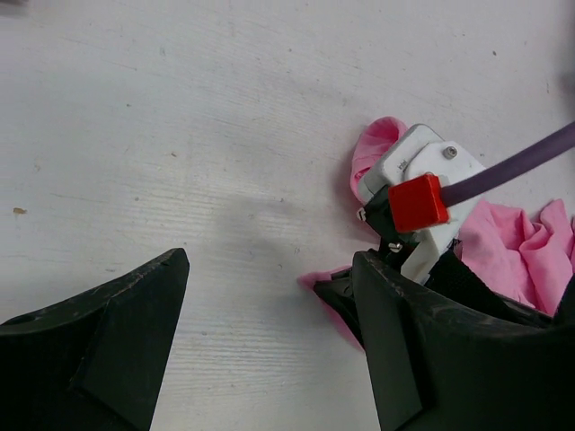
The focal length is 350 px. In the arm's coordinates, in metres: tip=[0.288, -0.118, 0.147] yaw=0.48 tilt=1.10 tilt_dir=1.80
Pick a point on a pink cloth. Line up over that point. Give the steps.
Pink cloth: pixel (522, 256)
Spot straight below the gripper: (197, 265)
Gap right in the picture ≈ 0.362 m
Gap up in the picture ≈ 0.015 m
Picture right, in the arm's axes = (cos(yaw), sin(yaw)) = (cos(0.48), sin(0.48)) = (0.887, 0.462)
Picture up, in the arm's axes = (-sin(yaw), cos(yaw)) = (-0.462, 0.887)
Move = gap right · picture right + gap up · picture up = 0.362 · (0.887, 0.462) + 0.015 · (-0.462, 0.887) = (0.314, 0.181) m
Goal = tip + move = (0.288, -0.118) + (0.314, 0.181) = (0.602, 0.063) m
Length of the move = √(0.314² + 0.181²) = 0.362 m
Lined up to begin with (within 0.02 m)? 0.362 ≥ 0.02, so no
